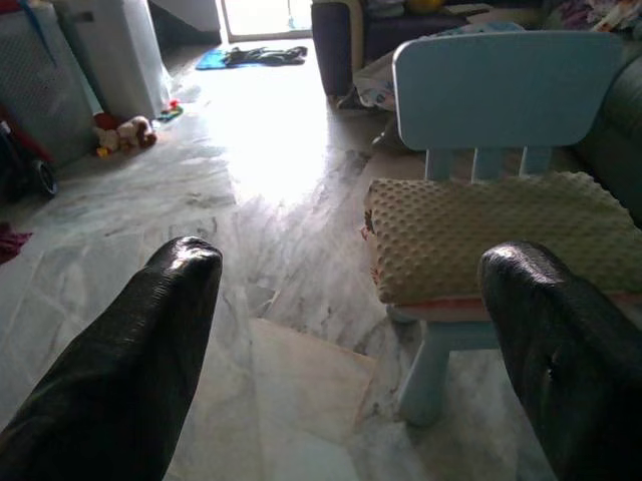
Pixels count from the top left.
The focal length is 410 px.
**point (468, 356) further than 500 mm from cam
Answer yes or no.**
Yes.

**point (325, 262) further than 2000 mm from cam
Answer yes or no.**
No.

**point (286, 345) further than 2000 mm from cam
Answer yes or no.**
No.

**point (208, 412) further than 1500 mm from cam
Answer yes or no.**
No.

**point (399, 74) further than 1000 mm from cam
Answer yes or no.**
No.

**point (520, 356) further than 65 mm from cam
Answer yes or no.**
Yes.

